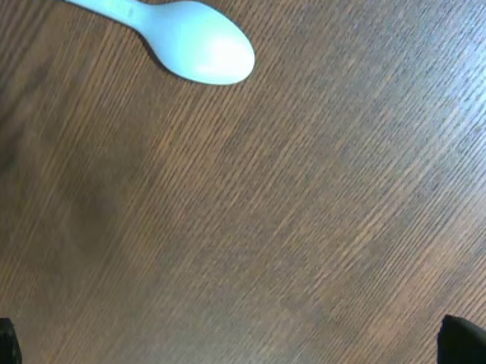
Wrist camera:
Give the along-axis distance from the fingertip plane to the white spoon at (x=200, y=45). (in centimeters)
That'd be 12.9 centimeters.
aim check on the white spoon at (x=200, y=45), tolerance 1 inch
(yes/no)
No
